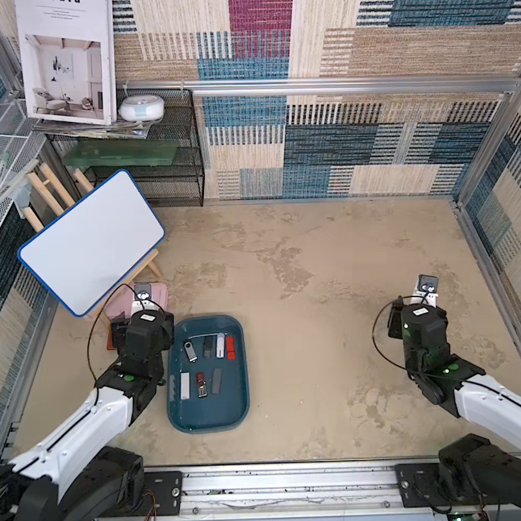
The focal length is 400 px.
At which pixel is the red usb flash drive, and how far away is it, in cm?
(232, 354), 91.0 cm
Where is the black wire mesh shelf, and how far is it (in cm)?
(167, 168), 117.1 cm
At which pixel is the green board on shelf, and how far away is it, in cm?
(86, 152), 101.2 cm
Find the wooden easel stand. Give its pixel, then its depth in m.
(52, 202), 0.825 m
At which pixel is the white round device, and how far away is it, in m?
(137, 107), 0.884 m
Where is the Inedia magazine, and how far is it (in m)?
(66, 30), 0.777 m
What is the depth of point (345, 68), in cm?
94.9
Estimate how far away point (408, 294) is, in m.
1.03
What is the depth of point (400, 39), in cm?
89.6
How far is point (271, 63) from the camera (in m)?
0.94
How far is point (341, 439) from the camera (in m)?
0.82
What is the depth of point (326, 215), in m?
1.20
